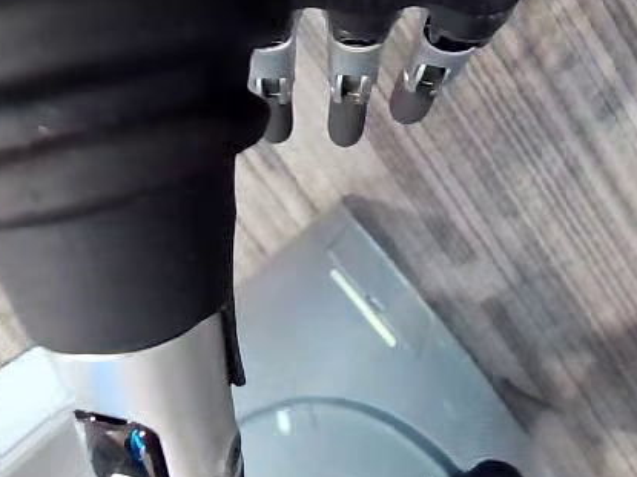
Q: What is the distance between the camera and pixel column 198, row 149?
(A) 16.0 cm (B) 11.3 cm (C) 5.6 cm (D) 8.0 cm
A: C
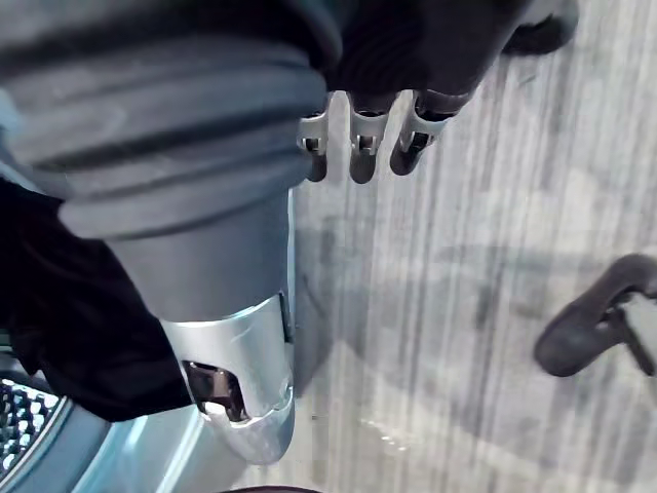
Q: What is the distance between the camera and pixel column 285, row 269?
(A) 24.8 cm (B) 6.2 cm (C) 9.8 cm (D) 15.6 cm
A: B
